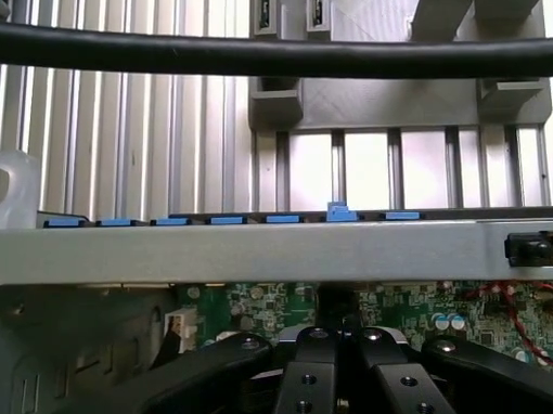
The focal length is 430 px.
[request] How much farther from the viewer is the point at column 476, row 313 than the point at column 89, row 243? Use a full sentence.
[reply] The point at column 476, row 313 is farther from the camera than the point at column 89, row 243 by 0.123 m.
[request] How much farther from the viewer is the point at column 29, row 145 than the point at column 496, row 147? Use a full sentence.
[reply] The point at column 29, row 145 is farther from the camera than the point at column 496, row 147 by 0.045 m.
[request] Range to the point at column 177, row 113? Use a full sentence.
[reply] The distance between the lens and the point at column 177, row 113 is 0.317 m.
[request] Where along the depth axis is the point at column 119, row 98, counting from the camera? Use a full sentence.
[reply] Looking through the camera, the point at column 119, row 98 is about 0.324 m away.
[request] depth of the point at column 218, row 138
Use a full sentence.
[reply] The point at column 218, row 138 lies at roughly 0.311 m from the camera.
